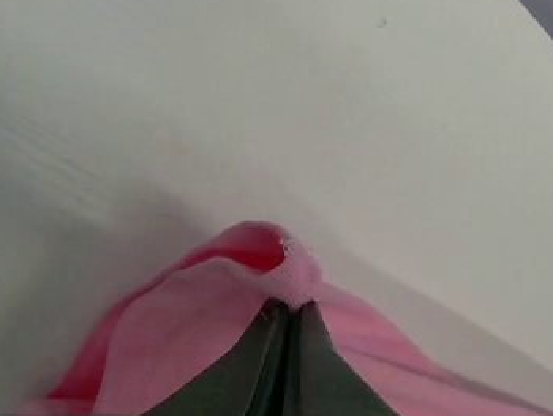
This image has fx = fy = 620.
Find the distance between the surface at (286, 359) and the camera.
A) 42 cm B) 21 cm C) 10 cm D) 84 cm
C
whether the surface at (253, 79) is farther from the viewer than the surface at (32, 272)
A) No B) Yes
B
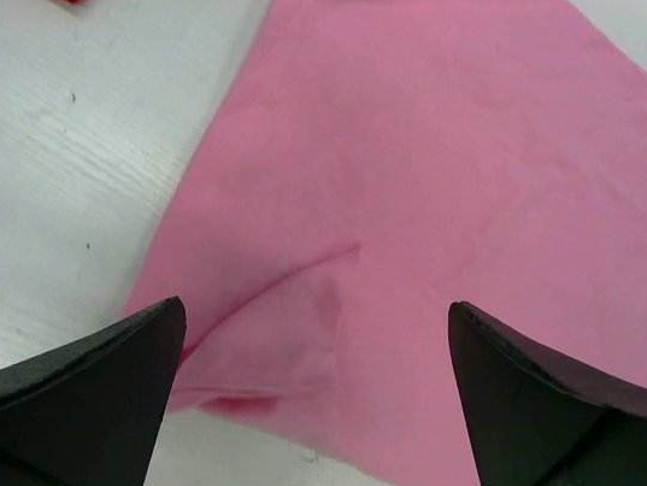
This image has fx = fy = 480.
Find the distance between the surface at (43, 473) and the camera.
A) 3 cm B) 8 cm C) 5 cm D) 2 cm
B
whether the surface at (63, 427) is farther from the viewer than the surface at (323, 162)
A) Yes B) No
B
